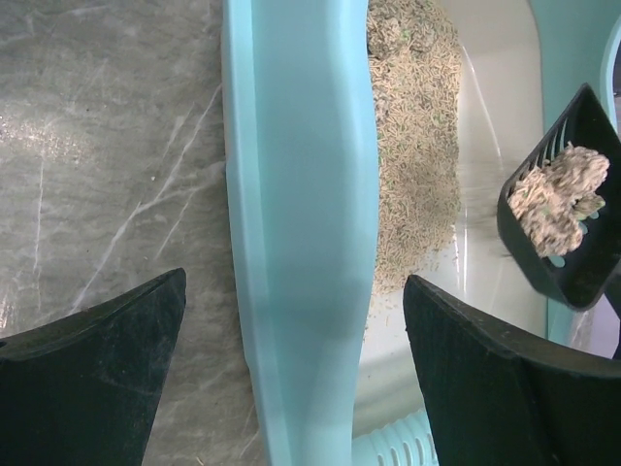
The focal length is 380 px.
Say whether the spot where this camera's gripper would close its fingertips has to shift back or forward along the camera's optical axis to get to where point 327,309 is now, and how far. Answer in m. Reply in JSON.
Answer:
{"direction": "forward", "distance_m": 0.047}

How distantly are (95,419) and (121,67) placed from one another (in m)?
0.24

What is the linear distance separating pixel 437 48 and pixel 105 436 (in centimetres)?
43.4

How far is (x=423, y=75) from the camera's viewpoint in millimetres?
390

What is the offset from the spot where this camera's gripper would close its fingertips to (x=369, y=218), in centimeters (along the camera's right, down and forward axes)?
(3.4, -2.5, 3.0)

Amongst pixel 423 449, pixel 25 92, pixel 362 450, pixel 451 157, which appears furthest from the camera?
pixel 451 157

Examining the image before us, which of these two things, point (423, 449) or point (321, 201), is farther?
point (423, 449)

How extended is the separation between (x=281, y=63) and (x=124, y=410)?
6.72 inches

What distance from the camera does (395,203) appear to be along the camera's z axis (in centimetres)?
37.9

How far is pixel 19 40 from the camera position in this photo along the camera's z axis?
0.748ft

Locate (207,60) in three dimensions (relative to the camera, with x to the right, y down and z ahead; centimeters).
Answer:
(-7.7, -13.3, 28.7)

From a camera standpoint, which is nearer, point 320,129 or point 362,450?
point 320,129

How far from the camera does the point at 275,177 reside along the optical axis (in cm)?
20.8

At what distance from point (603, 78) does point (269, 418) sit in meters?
0.38

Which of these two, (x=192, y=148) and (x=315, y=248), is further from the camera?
(x=192, y=148)

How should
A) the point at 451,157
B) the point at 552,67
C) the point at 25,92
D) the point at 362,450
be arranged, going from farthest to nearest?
the point at 451,157 → the point at 552,67 → the point at 362,450 → the point at 25,92

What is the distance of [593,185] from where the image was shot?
22.8cm

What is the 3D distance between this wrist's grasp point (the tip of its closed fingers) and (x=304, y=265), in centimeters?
5.2

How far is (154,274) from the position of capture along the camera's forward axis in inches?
10.92

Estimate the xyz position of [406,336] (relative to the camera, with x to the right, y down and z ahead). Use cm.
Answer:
(10.7, 11.1, 41.8)

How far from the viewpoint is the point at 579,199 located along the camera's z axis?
23.4cm

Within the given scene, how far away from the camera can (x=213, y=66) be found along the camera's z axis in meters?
0.29

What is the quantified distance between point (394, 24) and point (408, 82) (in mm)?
55

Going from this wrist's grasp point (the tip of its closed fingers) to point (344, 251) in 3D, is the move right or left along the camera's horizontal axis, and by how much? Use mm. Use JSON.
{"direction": "right", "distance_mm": 23}

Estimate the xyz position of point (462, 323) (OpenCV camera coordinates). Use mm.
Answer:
(38, 22, 93)

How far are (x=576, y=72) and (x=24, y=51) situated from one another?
0.43 m

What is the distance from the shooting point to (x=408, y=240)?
0.40 metres
